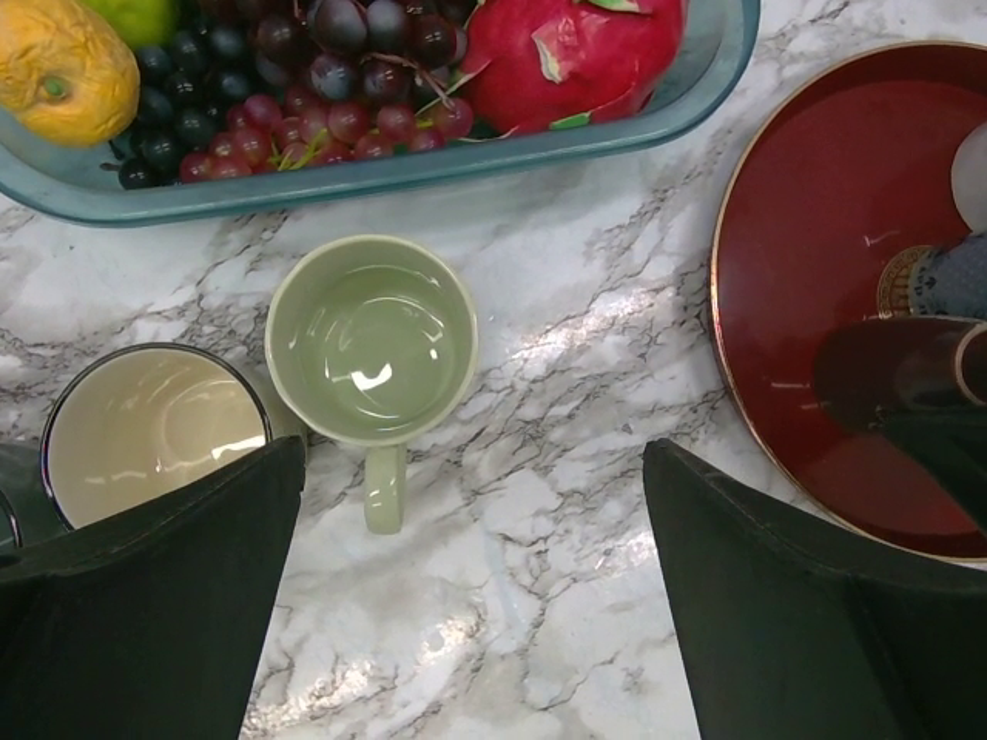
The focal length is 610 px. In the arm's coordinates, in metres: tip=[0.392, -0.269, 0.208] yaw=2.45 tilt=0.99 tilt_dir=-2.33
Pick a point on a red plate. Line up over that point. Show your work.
Red plate: at (841, 184)
Where the gripper would land: (449, 450)
Gap right in the image ≈ 0.236 m
Gap up in the image ≈ 0.160 m
Image right, in the arm's axes = (cos(yaw), sin(yaw)) = (cos(2.45), sin(2.45)) = (-0.770, 0.638)
Image up, in the arm's axes = (-sin(yaw), cos(yaw)) = (-0.638, -0.770)
Move = gap right × image right + gap up × image up = 0.236 × (-0.770, 0.638) + 0.160 × (-0.638, -0.770) = (-0.284, 0.027) m
Goal = tip + move = (0.392, -0.269) + (-0.284, 0.027) = (0.108, -0.242) m
Length of the move = √((-0.284)² + 0.027²) = 0.285 m
Lined up already (within 0.02 m)? 0.285 ≥ 0.02, so no
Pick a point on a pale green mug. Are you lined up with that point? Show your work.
Pale green mug: at (372, 346)
Where the gripper would land: (449, 450)
Gap right in the image ≈ -0.043 m
Gap up in the image ≈ 0.057 m
Image right, in the arm's axes = (cos(yaw), sin(yaw)) = (cos(2.45), sin(2.45)) = (-0.770, 0.638)
Image up, in the arm's axes = (-sin(yaw), cos(yaw)) = (-0.638, -0.770)
Move = gap right × image right + gap up × image up = -0.043 × (-0.770, 0.638) + 0.057 × (-0.638, -0.770) = (-0.003, -0.071) m
Goal = tip + move = (0.392, -0.269) + (-0.003, -0.071) = (0.389, -0.340) m
Length of the move = √((-0.003)² + (-0.071)²) = 0.071 m
Lined up (within 0.02 m)? 0.071 ≥ 0.02, so no
